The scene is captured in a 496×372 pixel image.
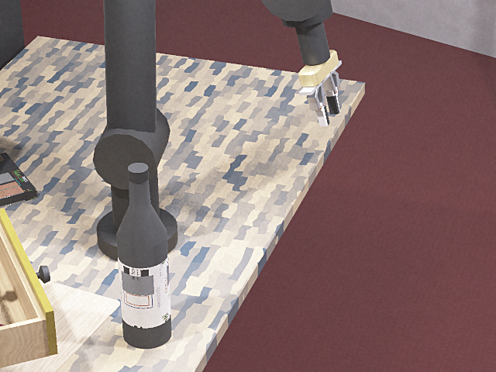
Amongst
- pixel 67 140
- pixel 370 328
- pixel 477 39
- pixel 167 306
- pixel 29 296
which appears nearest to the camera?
pixel 29 296

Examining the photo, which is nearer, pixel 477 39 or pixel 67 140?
pixel 67 140

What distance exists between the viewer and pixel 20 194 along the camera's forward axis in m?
2.581

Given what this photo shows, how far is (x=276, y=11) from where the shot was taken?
2.167 m

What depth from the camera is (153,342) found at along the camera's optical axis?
2.210 m

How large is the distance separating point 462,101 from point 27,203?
8.363ft

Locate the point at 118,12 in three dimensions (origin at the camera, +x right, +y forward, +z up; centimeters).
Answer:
(-19.8, 221.1, 26.6)

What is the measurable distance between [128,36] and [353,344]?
65.81 inches

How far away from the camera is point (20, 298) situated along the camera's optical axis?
2.104 metres

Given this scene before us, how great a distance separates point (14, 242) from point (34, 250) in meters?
0.332

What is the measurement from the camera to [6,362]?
6.535ft

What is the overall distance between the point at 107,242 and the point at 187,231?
0.157 meters

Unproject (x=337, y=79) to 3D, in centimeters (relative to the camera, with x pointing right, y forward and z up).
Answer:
(14.3, 229.7, 17.0)

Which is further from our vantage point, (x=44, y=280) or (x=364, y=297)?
(x=364, y=297)

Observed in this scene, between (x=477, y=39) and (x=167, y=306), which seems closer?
(x=167, y=306)

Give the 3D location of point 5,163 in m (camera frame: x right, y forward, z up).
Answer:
(-0.451, 2.671, 0.042)

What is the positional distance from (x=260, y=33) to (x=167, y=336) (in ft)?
10.531

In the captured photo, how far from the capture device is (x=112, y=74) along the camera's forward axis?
2274mm

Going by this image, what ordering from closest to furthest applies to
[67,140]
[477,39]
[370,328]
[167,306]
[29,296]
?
[29,296], [167,306], [67,140], [370,328], [477,39]

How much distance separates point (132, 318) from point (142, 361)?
0.223 ft

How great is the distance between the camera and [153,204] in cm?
240.6

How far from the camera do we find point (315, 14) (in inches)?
85.02

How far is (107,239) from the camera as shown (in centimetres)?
241.8
